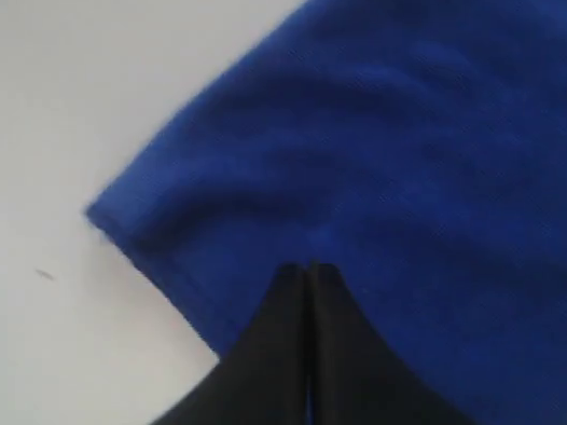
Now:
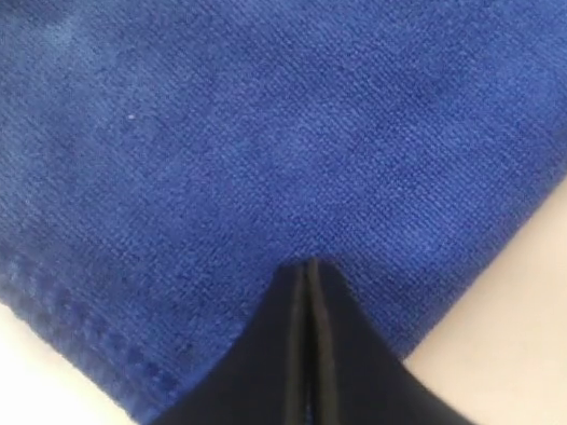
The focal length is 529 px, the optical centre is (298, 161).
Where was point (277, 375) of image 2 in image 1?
on the gripper
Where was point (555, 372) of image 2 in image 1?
out of view
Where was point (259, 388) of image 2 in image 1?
on the gripper
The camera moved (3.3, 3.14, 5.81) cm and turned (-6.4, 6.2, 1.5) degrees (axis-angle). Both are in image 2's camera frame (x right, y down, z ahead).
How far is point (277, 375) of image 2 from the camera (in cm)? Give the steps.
Same point in image 1: it moves with the camera, so can't triangulate
Estimated depth ≈ 7.4 cm
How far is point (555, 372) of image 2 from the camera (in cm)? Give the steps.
Same point in image 1: out of view, so can't triangulate
Estimated depth ≈ 14.2 cm
